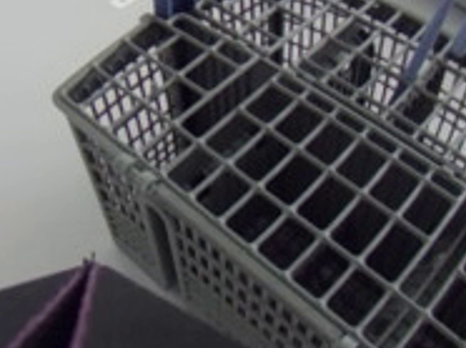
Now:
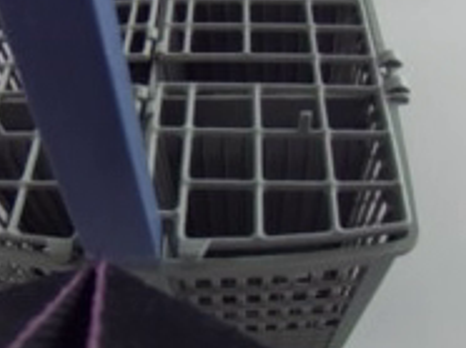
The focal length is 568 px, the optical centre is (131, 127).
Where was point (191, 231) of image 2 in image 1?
out of view
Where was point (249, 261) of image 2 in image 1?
out of view
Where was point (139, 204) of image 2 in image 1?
out of view
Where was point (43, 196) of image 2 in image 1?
out of view
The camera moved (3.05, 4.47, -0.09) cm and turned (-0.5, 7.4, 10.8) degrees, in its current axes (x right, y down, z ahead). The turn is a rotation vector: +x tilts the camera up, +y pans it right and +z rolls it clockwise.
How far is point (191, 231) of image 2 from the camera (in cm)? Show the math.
Match in image 1: out of view, so can't triangulate
Depth ≈ 15.7 cm
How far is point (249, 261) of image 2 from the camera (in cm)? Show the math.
Match in image 1: out of view, so can't triangulate
Depth ≈ 13.6 cm
